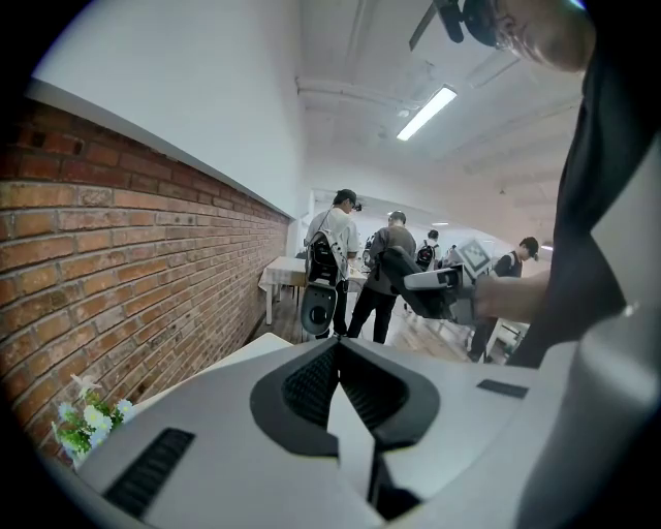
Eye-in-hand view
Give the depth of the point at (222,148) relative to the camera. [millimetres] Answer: Maybe 520 mm.
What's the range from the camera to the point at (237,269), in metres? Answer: I'd say 1.138 m.
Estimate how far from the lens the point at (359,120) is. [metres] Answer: That's 2.030 m.
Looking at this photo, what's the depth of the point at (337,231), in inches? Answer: Somewhere near 52.0 in.
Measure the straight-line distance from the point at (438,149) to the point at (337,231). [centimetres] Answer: I get 339.0 cm.
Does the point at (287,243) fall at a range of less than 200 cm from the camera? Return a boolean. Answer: false
